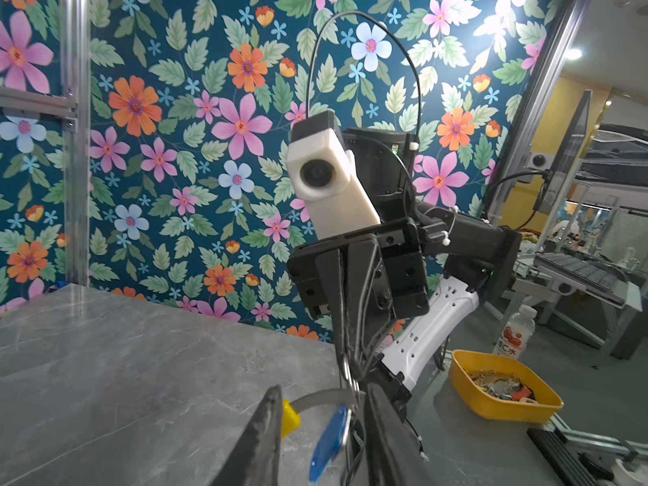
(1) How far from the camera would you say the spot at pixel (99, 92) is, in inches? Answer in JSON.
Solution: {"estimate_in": 25.1}
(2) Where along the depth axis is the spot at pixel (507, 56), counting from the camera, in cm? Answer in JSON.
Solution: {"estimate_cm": 61.9}
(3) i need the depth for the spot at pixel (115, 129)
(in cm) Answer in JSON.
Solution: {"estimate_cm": 65.9}
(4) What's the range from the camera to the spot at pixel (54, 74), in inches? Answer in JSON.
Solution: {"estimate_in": 23.1}
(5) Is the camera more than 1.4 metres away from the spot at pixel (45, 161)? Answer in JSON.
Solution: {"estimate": false}
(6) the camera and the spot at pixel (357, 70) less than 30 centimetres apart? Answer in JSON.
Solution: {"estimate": false}
